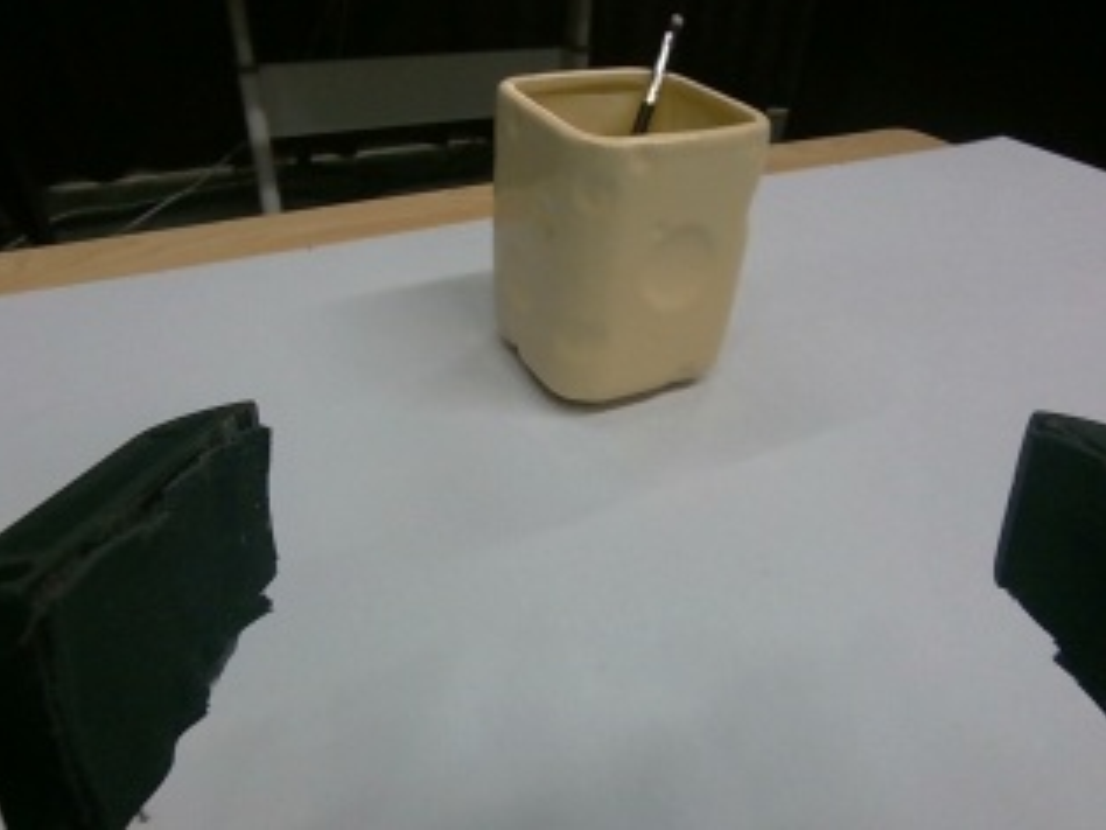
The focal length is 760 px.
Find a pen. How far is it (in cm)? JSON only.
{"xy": [659, 75], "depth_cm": 31.2}
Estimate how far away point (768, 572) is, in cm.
25.1
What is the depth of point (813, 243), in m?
0.456
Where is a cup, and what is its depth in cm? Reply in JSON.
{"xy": [621, 208], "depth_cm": 25.4}
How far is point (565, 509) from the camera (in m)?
0.266
